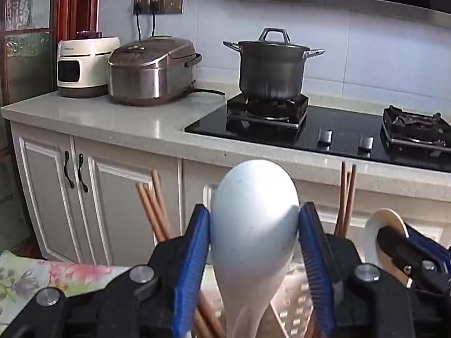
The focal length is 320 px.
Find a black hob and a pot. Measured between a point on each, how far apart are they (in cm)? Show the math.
Black hob: at (350, 127), depth ≈ 93.2 cm
Pot: at (269, 65), depth ≈ 86.5 cm
Gap across the image ≈ 29.5 cm
Depth gap = 93.2 - 86.5 = 6.7 cm
Distance = √(gap across the image² + depth gap²) = √(29.5² + 6.7²) = 30.3 cm
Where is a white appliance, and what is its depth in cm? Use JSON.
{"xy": [81, 58], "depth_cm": 102.6}
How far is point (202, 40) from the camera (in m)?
1.272
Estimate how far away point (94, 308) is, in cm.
7.0
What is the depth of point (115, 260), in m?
0.982
